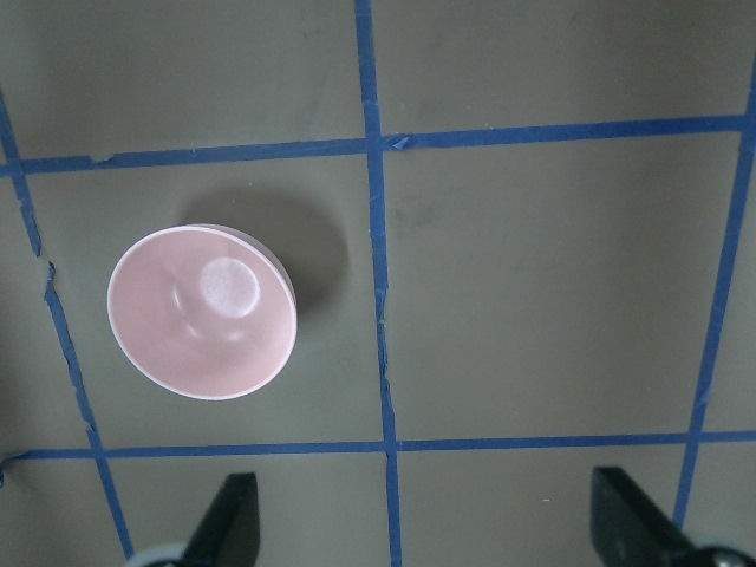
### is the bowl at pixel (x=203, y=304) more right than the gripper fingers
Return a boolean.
False

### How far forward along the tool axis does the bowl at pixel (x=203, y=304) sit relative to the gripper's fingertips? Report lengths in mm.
236 mm.

